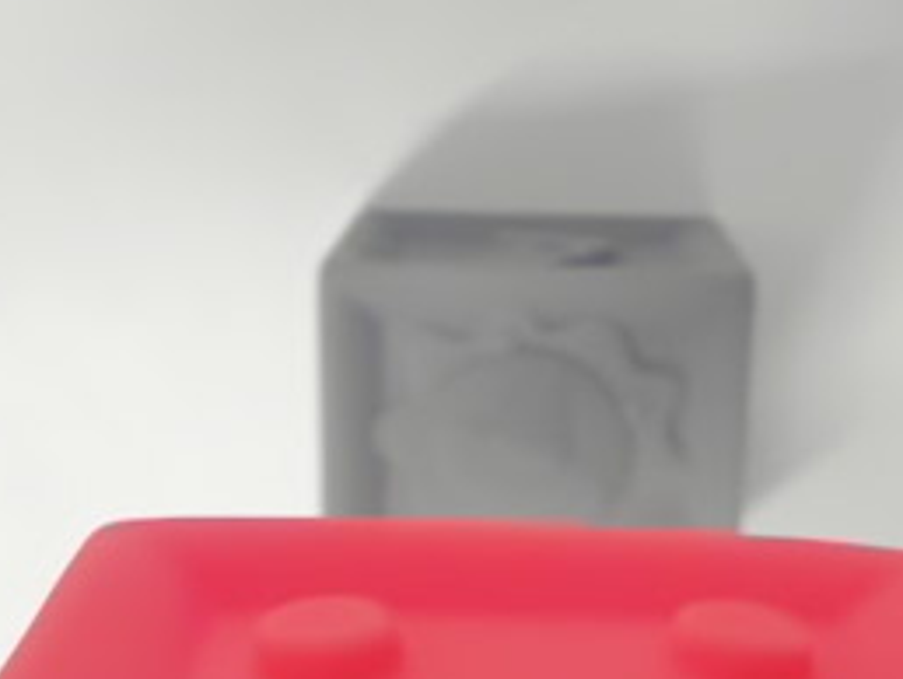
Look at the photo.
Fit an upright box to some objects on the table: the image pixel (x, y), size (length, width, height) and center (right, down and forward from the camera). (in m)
1. gray block: [481, 365]; [0.054, 0.034, 0.052]; [0.012, 0.002, 0.248] m

